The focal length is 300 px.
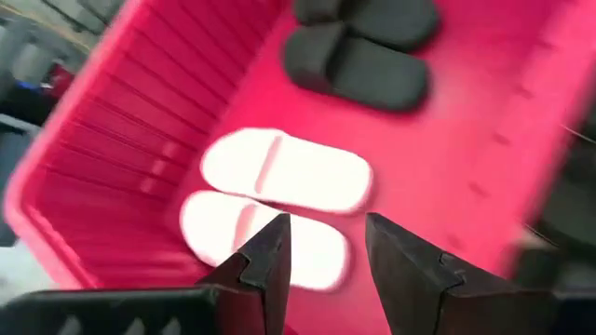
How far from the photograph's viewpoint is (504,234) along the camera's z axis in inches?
5.76

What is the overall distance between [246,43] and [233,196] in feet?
0.83

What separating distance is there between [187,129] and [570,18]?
44.7cm

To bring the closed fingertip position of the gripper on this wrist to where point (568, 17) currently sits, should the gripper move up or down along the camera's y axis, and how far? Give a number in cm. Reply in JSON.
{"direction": "up", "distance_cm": 10.4}

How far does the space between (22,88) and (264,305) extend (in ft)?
8.27

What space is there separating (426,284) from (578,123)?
35.6 cm

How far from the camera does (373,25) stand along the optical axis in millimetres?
418

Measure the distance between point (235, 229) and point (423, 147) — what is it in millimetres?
258

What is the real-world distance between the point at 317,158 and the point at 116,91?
0.26 m

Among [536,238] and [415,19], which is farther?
[415,19]

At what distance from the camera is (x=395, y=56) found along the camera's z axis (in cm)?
39.2

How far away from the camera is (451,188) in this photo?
34.5 cm

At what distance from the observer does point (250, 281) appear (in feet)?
0.20

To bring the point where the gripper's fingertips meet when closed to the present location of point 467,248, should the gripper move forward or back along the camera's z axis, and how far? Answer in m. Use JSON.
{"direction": "forward", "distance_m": 0.043}

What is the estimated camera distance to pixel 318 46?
1.350 ft

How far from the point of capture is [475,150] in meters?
0.35

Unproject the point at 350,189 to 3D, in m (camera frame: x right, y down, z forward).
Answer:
(0.060, 0.022, 0.361)

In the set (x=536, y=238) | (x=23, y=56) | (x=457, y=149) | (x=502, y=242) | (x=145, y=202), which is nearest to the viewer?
(x=502, y=242)

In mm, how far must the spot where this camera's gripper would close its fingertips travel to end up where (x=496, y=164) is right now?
113

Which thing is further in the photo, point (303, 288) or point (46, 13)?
point (46, 13)

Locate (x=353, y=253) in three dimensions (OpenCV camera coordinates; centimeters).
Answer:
(6.3, 9.8, 35.6)

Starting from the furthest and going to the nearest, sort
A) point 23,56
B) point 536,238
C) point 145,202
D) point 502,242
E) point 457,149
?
1. point 23,56
2. point 145,202
3. point 457,149
4. point 536,238
5. point 502,242

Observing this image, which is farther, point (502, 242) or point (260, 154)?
point (260, 154)

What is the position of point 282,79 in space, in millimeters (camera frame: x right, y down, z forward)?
(-29, -147, 485)

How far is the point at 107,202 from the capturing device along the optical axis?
0.41 metres

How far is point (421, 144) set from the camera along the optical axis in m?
0.37

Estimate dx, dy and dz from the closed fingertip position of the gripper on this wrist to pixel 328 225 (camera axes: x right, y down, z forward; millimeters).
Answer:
(23, 47, 254)
